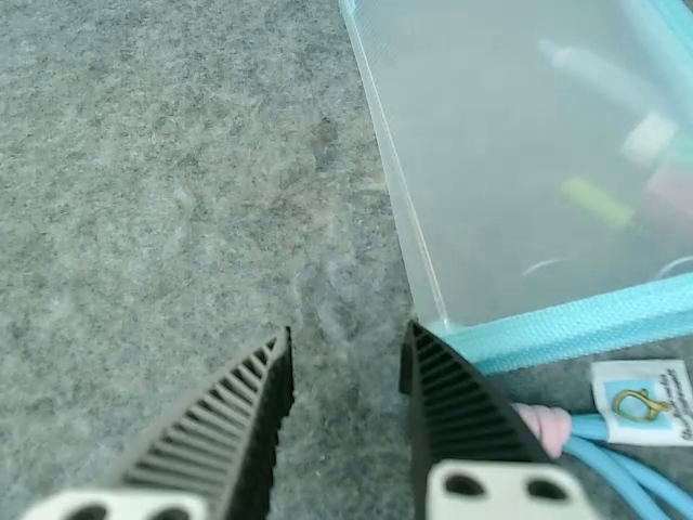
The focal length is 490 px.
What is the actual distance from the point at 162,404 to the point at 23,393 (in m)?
0.05

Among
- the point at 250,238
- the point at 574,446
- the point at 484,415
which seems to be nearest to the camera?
the point at 484,415

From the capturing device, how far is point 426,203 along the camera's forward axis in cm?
16.9

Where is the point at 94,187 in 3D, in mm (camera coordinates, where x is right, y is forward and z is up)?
(-92, 181, 26)

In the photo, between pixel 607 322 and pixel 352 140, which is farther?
pixel 352 140

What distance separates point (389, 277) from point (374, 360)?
0.090 feet

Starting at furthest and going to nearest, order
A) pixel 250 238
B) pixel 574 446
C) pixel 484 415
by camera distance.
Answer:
pixel 250 238, pixel 574 446, pixel 484 415

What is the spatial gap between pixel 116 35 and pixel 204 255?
11.1cm

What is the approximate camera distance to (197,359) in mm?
157

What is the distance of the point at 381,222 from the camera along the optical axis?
168 millimetres

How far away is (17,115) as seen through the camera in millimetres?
196

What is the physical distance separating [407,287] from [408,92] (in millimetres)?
76

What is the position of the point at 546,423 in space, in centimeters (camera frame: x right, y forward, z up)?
(5.4, 13.2, -4.5)

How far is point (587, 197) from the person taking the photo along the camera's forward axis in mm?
164

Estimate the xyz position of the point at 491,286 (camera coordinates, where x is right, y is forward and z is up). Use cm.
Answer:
(4.7, 15.8, -0.9)

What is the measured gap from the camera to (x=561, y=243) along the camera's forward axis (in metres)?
0.16

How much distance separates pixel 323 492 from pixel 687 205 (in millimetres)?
147

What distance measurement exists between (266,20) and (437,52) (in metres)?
0.07

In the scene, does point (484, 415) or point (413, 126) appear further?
point (413, 126)

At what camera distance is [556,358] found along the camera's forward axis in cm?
14.6

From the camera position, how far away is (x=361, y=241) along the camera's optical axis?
0.540 ft

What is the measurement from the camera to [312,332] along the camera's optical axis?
0.16 m
